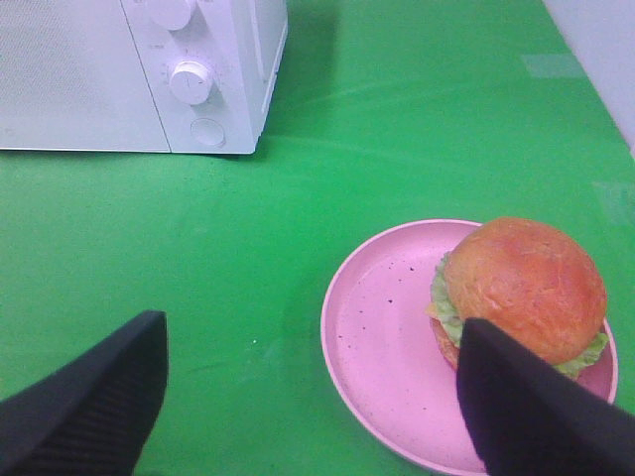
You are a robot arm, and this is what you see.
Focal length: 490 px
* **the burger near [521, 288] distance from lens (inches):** 12.1
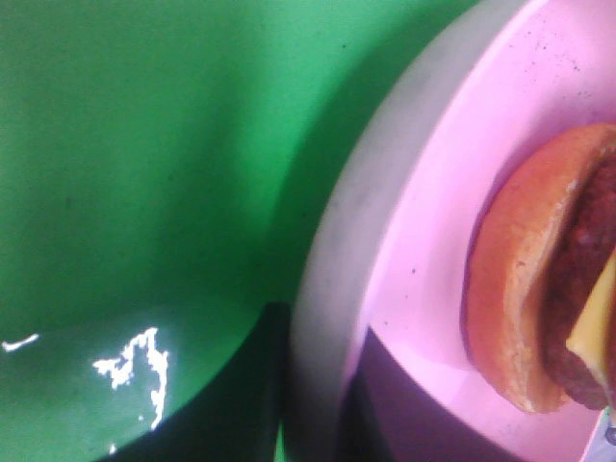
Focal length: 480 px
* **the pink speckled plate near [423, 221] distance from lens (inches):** 5.2
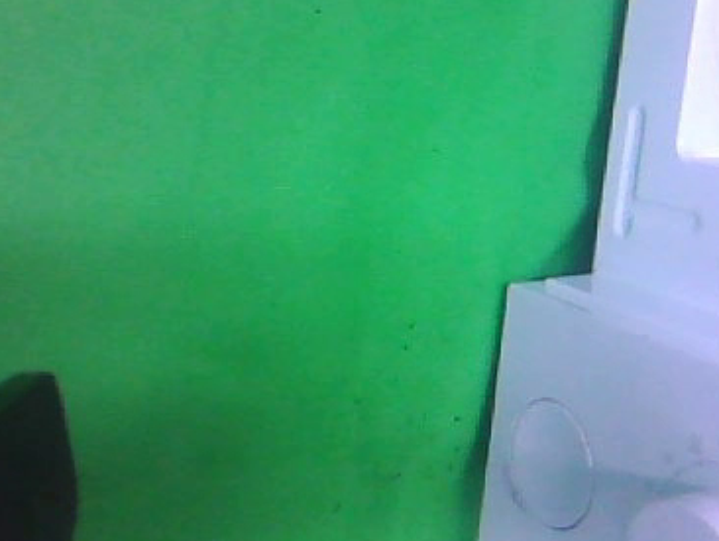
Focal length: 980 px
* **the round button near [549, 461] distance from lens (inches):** 11.3
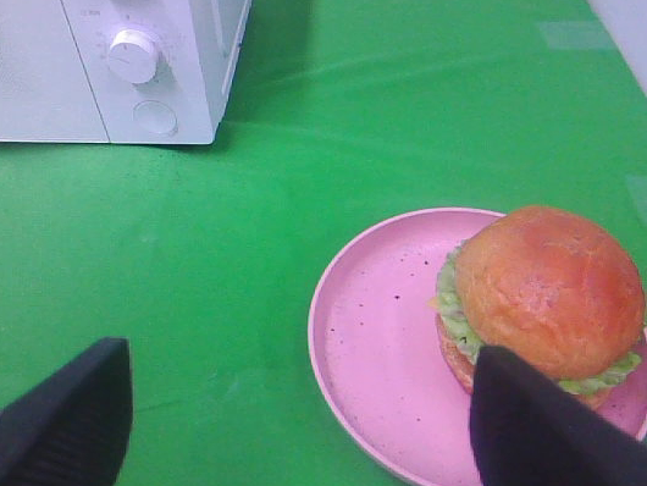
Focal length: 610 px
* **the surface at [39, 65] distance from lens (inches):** 18.8
